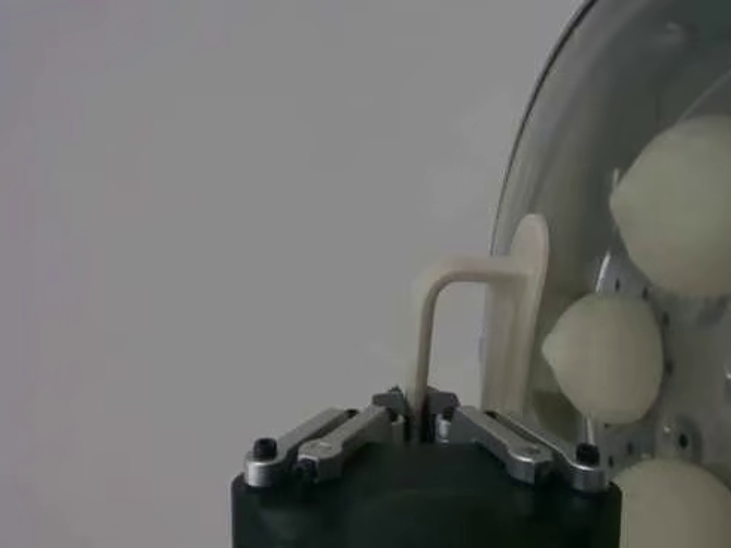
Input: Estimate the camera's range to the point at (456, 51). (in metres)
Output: The camera is 0.449m from the point at (456, 51).
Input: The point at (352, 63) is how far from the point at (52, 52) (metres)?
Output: Around 0.263m.
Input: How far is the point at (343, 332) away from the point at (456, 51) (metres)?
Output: Estimated: 0.290m.
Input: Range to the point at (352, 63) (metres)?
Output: Looks like 0.450m.
